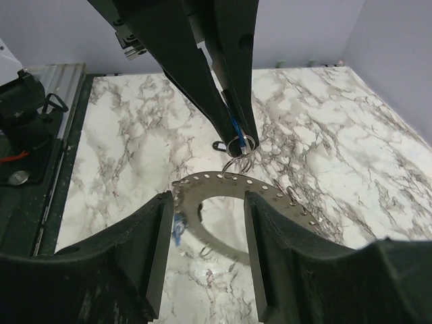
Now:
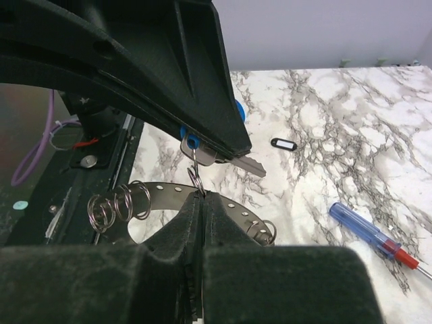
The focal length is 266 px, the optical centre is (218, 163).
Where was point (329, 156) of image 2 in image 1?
[267, 156]
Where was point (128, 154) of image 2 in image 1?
[65, 166]
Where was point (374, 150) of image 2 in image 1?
[307, 148]
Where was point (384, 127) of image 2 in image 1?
[314, 126]
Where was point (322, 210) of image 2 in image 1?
hidden
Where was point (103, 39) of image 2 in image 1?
moved
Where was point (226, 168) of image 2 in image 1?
[169, 174]
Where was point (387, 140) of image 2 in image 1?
[317, 138]
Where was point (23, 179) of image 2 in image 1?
out of view
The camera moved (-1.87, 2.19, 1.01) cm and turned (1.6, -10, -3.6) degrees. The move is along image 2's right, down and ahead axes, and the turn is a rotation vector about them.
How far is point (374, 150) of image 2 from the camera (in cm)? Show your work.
Same point in image 1: (307, 148)
Lens distortion: small
With the camera's turn undone = (307, 148) rotated by (-1.6, 10, 3.6) degrees = (363, 162)
Disparity in y = 162 - 150 = 12 px
Pixels from centre = 162 - 163 = -1 px
Depth = (focal length · move down - pixels from centre · move ahead) / disparity = (266 · 2.19 - (-1) · 1.01) / 12 = (582.54 - (-1.01)) / 12 = 583.55 / 12 = 48.6 cm
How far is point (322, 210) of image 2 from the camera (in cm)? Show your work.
Same point in image 1: hidden, so can't triangulate
Depth ≈ 40.0 cm
